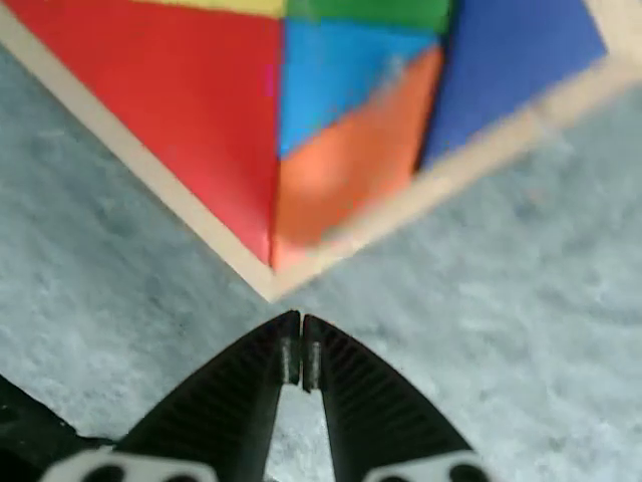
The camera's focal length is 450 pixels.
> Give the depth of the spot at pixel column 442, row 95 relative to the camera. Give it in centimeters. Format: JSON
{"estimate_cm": 11.0}
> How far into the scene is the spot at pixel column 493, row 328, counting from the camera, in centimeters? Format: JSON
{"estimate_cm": 15.4}
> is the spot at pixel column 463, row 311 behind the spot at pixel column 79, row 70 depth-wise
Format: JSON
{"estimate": true}
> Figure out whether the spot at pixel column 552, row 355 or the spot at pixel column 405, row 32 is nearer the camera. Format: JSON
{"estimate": "spot at pixel column 405, row 32"}
